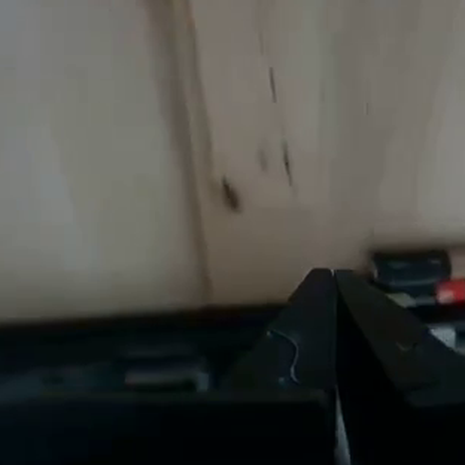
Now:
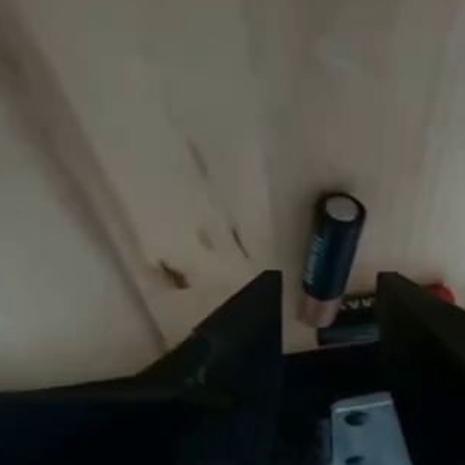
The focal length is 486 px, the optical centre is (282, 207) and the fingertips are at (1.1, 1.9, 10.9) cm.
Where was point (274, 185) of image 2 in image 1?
[324, 117]
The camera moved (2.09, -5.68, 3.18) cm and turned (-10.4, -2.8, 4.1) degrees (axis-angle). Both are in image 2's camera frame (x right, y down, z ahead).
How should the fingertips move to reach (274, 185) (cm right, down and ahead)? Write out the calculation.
In image 1: (324, 117)
Lens distortion: small
Without the rotation = (324, 117) rotated by (10.4, 2.8, -4.1) degrees = (341, 17)
Disparity in y = 17 - 185 = -168 px
Pixels from centre = 17 - 207 = -190 px
Depth = (focal length × move down - pixels from centre × move ahead) / disparity = (486 × (-5.68) - (-190) × 3.18) / (-168) = (-2760.48 - (-604.2)) / (-168) = -2156.28 / (-168) = 12.8 cm
Right of the camera = (x - centre x) × depth / focal length = (274 - 282) × 12.8 / 486 = -0.2 cm
Down from the camera = (y - centre y) × depth / focal length = (185 - 207) × 12.8 / 486 = -0.6 cm
Offset = (right, down, depth) - fingertips = (-0.2, -0.6, 12.8) - (1.1, 1.9, 10.9) = (-1.3, -2.5, 1.9) cm
Between the fingers? no
